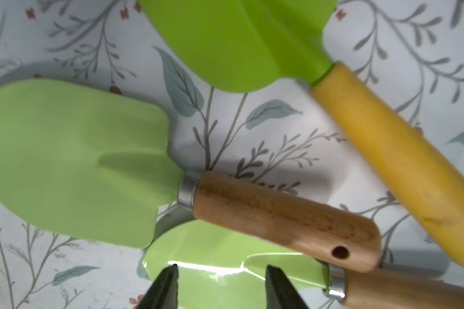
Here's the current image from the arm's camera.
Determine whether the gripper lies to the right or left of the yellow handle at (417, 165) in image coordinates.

Left

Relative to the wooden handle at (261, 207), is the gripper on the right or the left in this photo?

Left

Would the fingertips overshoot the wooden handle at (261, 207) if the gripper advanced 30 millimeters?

Yes

